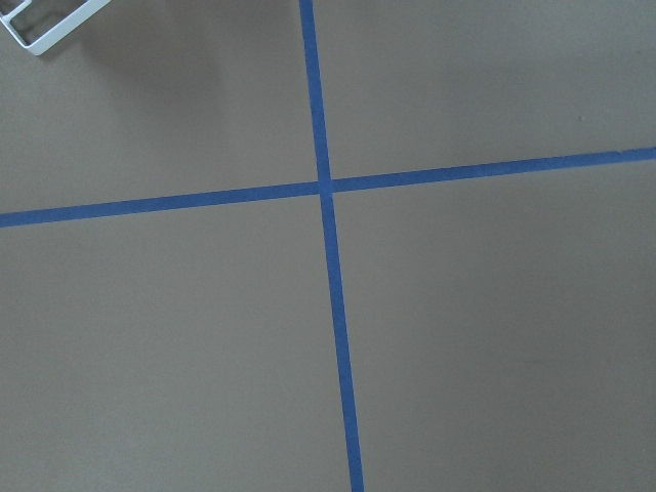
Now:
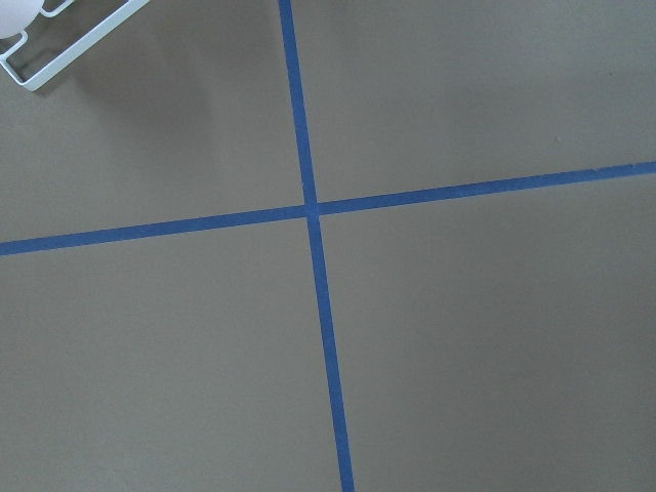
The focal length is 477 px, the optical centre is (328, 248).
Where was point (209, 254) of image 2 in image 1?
[218, 230]
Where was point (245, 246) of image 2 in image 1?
[256, 223]
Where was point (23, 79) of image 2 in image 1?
[27, 42]
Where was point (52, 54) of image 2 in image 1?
[58, 18]
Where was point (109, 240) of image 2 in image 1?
[114, 213]
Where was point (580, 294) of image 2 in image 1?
[600, 280]
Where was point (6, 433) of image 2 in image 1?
[6, 410]
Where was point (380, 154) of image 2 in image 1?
[398, 130]
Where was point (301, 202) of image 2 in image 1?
[315, 178]
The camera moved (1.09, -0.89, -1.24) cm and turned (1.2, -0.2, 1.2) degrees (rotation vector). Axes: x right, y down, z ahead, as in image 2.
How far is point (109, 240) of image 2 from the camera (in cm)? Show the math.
Same point in image 1: (114, 213)
Lens distortion: small
With the camera's turn undone = (114, 213) rotated by (-1.2, 0.2, -1.2) degrees = (116, 228)
Disparity in y = 228 - 240 = -12 px
Pixels from centre = 228 - 248 = -20 px
Depth = (focal length × move down - pixels from centre × move ahead) / disparity = (477 × (-0.89) - (-20) × (-1.24)) / (-12) = (-424.53 - 24.8) / (-12) = -449.33 / (-12) = 37.4 cm
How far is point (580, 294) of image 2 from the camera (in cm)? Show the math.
Same point in image 1: (600, 280)
Lens distortion: small
With the camera's turn undone = (600, 280) rotated by (-1.2, 0.2, -1.2) degrees = (603, 284)
Disparity in x = 603 - 580 = 23 px
Pixels from centre = 603 - 328 = 275 px
Depth = (focal length × move right - pixels from centre × move ahead) / disparity = (477 × 1.09 - 275 × (-1.24)) / 23 = (519.93 - (-341)) / 23 = 860.93 / 23 = 37.4 cm
